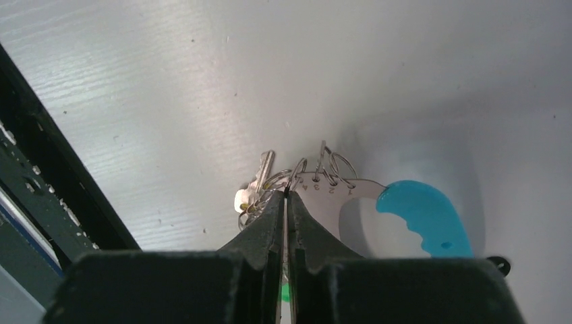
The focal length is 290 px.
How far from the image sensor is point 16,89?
201 mm

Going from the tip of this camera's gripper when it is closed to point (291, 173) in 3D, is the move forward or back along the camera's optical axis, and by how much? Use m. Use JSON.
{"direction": "forward", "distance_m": 0.044}

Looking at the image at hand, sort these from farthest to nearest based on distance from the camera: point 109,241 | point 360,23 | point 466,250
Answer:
point 109,241 > point 466,250 > point 360,23

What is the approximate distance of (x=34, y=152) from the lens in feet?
0.722

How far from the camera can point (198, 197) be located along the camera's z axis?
217 millimetres

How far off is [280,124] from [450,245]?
137 mm

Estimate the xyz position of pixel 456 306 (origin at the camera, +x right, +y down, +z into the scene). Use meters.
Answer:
(0.018, 0.015, 0.030)

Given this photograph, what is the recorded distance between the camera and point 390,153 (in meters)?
0.180

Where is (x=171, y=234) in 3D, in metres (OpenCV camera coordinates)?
(-0.098, 0.060, 0.241)

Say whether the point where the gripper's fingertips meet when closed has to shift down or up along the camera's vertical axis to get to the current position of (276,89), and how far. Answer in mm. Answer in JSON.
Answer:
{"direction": "up", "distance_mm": 60}

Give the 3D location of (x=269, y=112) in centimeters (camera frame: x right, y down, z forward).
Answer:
(-1.2, -3.0, 17.7)

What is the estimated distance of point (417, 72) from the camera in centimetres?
15.5

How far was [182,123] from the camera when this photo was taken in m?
0.189

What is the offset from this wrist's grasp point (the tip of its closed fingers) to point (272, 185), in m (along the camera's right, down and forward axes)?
(-0.009, -0.001, 0.049)

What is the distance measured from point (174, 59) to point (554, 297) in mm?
319

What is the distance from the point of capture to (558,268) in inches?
8.11

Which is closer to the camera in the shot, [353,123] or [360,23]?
[360,23]

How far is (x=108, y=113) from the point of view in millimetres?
192

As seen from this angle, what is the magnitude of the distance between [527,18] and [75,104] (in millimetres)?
264

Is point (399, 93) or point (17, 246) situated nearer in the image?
point (399, 93)

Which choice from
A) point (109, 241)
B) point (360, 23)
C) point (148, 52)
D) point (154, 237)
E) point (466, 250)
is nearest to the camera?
point (360, 23)

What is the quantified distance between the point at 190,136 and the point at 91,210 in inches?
5.38

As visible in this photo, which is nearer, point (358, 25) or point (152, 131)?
point (358, 25)

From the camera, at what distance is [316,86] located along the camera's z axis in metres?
0.165

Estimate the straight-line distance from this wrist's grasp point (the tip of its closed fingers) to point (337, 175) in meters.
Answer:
0.052

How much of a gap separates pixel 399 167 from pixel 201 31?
0.469ft

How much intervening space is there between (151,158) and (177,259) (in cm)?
19.3
